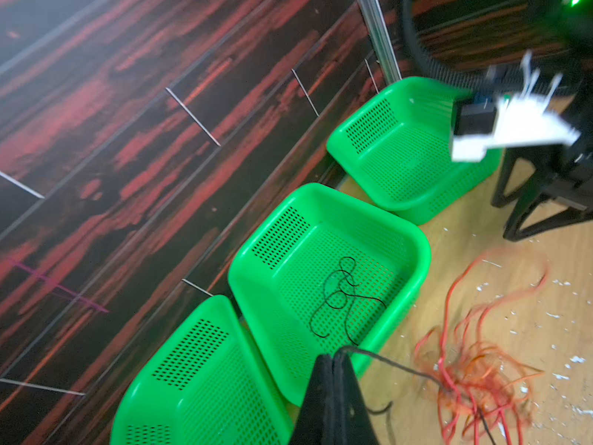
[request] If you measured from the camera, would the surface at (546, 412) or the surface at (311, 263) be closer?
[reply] the surface at (546, 412)
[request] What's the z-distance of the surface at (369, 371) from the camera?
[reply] 35.0 cm
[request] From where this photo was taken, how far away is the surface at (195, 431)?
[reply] 47.5 cm
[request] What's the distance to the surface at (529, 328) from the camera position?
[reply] 26.1 cm
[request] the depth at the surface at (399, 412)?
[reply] 29.9 cm
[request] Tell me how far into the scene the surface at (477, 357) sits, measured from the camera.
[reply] 27.4 cm
